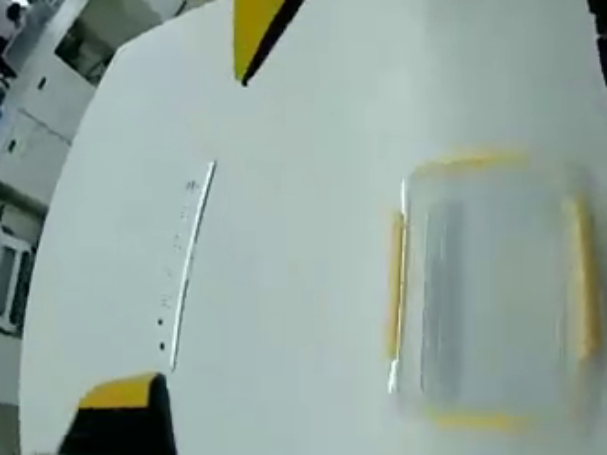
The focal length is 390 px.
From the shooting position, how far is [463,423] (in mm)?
286

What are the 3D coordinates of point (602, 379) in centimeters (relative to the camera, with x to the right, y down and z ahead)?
(24.1, 13.8, 23.5)

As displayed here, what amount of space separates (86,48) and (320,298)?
353.0 cm

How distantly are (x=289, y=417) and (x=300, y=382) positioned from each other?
41mm

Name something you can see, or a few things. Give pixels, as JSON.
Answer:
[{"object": "clear storage box", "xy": [492, 293]}]

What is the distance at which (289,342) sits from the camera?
0.395 meters

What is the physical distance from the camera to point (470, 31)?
1.348 feet

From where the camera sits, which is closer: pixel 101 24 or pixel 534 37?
pixel 534 37

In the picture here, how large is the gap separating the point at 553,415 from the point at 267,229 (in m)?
0.359

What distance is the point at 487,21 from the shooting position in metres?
0.404

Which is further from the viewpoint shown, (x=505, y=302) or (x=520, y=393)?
(x=505, y=302)

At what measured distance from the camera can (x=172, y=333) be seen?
481 millimetres

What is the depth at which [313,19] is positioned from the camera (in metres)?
0.564

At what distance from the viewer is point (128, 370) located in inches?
20.02

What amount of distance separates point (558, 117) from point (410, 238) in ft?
0.669

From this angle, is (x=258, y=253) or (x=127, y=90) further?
(x=127, y=90)

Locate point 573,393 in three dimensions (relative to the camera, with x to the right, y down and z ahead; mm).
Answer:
(216, 149, 245)

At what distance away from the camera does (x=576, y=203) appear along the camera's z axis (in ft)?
0.731
